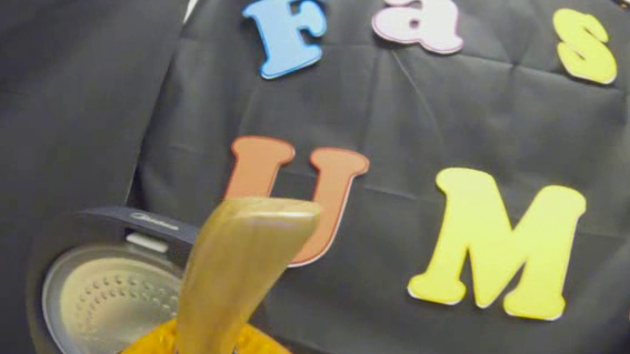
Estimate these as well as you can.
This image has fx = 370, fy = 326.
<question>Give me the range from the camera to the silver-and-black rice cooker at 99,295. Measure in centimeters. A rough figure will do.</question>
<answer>~23 cm.</answer>
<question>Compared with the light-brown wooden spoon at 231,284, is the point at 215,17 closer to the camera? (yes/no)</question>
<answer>No.</answer>
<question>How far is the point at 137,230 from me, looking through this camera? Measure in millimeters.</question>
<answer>~210 mm.</answer>
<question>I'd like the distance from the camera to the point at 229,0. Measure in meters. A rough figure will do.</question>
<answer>~0.98 m.</answer>
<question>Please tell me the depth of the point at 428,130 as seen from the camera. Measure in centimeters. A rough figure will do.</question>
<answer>~75 cm.</answer>
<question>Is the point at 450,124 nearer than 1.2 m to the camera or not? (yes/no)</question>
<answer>Yes.</answer>
